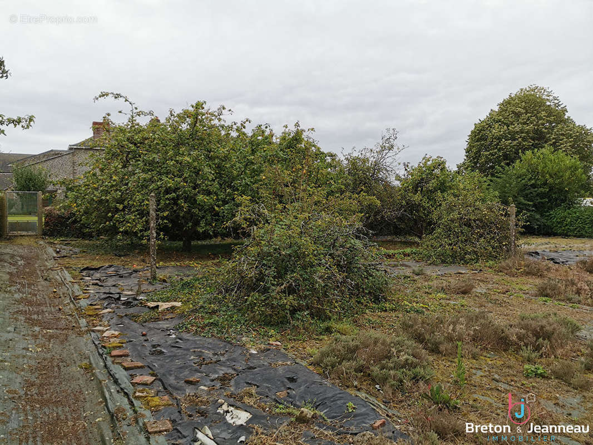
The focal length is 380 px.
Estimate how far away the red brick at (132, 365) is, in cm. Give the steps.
Edges: (121, 365), (144, 365)
Actual span ≈ 22.3 cm
Span in the image = 144 − 121 = 23 px
Depth = focal length × actual span ÷ span in the image = 380 × 22.3 ÷ 23 = 368.4 cm
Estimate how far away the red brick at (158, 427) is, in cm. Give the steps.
Edges: (144, 428), (172, 425)
Actual span ≈ 20.2 cm
Span in the image = √((172 − 144)² + (428 − 425)²) = 28 px
Depth = focal length × actual span ÷ span in the image = 380 × 20.2 ÷ 28 = 274.1 cm
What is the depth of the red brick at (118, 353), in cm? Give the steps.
Edges: (110, 353), (129, 353)
Actual span ≈ 21.1 cm
Span in the image = 129 − 110 = 19 px
Depth = focal length × actual span ÷ span in the image = 380 × 21.1 ÷ 19 = 422.0 cm
